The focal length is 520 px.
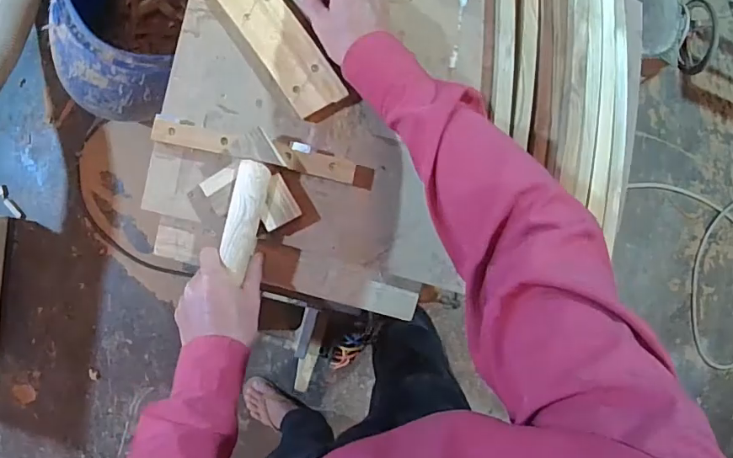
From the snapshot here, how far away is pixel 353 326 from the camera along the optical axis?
0.84 m

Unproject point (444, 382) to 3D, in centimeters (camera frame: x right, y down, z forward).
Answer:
(12.1, 21.6, 73.1)

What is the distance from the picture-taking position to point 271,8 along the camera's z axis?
58.3cm

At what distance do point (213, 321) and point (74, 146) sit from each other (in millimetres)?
1132

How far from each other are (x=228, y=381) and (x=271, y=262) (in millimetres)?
175

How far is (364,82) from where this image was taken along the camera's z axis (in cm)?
52.0

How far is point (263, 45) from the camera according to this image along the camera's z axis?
586 mm

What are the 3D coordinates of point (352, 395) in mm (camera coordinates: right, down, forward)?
(-27, 481, 1471)

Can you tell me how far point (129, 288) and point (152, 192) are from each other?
929mm

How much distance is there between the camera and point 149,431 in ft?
1.44

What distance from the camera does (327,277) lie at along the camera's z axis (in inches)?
25.02

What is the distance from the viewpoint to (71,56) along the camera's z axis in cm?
83.3

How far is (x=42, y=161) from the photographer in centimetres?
134.7

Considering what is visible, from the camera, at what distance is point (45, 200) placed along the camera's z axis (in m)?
1.35

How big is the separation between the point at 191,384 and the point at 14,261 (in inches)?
49.89

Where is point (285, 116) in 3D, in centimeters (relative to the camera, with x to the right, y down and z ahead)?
(-9.2, -13.4, 60.3)
